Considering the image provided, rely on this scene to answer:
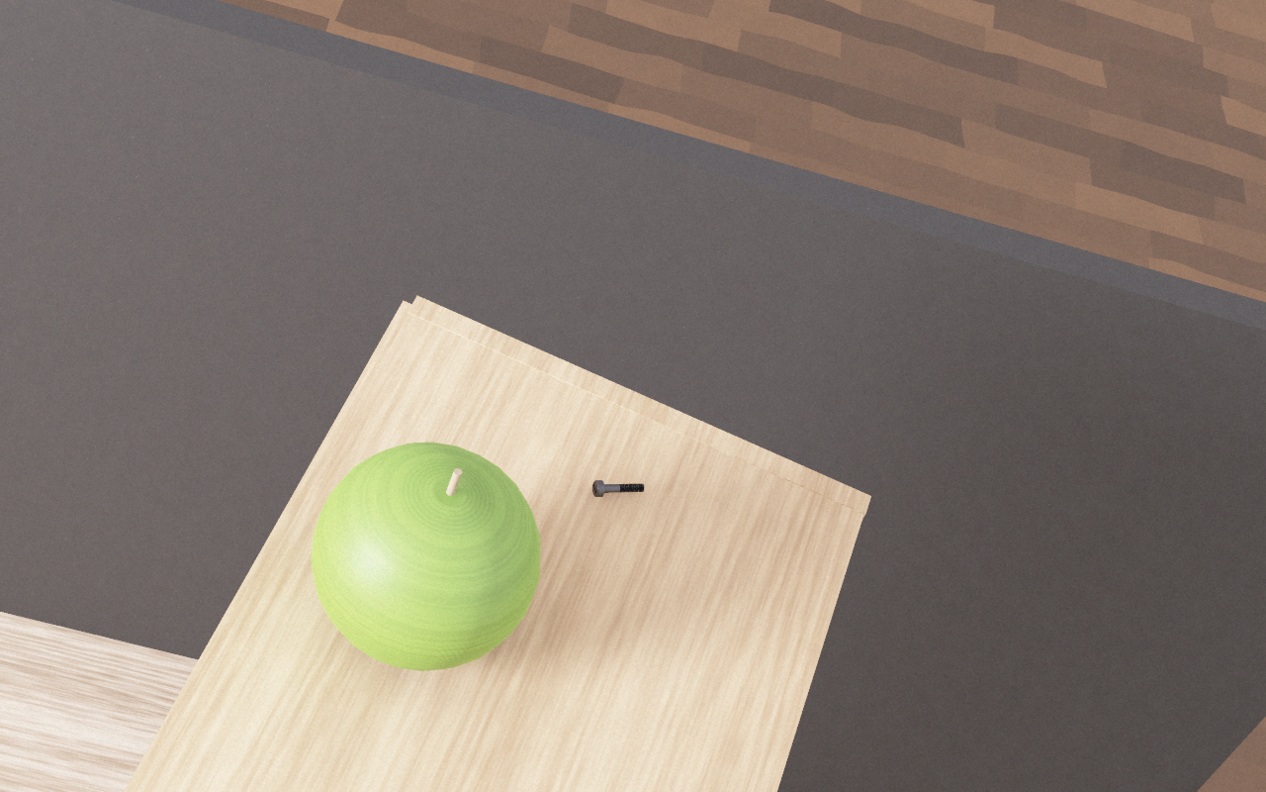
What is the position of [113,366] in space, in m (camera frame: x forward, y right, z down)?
(1.182, -0.273, -0.015)

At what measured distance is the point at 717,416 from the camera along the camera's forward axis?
1.166 metres

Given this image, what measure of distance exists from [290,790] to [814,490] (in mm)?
228

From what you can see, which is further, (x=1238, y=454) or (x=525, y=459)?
(x=1238, y=454)

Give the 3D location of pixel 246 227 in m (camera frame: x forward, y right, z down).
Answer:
(1.098, -0.188, -0.082)

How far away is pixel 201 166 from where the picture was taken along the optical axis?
1.071 meters

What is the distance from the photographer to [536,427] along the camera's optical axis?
776mm

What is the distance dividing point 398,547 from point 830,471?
56.4 cm

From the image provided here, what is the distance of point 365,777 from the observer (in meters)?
0.669

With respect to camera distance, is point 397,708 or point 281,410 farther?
point 281,410

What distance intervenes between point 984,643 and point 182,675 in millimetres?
480

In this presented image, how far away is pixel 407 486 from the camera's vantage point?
66.3cm

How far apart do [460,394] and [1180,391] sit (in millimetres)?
479

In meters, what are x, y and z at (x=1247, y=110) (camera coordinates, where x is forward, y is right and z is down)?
(3.344, 0.913, -0.424)

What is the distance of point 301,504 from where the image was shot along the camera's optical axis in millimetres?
726

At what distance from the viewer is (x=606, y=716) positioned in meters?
0.707

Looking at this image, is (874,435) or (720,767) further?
(874,435)

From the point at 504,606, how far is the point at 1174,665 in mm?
715

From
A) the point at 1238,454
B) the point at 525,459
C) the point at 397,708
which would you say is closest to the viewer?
the point at 397,708

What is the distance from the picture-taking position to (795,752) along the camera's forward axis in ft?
4.541

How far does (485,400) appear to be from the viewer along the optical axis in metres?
0.777

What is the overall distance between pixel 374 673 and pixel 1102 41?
2.837 metres

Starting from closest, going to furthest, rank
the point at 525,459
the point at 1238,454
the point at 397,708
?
the point at 397,708 → the point at 525,459 → the point at 1238,454
